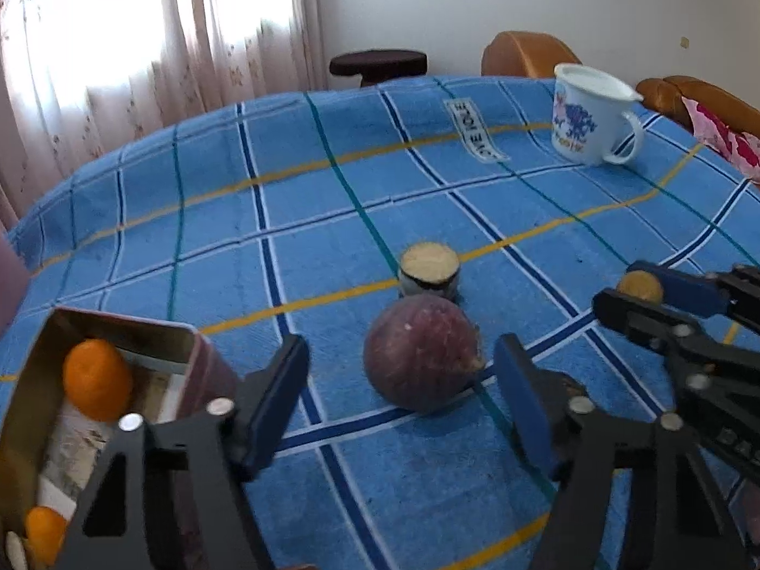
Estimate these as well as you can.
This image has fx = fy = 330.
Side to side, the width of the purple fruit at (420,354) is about 1.9 in.
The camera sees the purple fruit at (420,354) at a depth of 4.7 in.
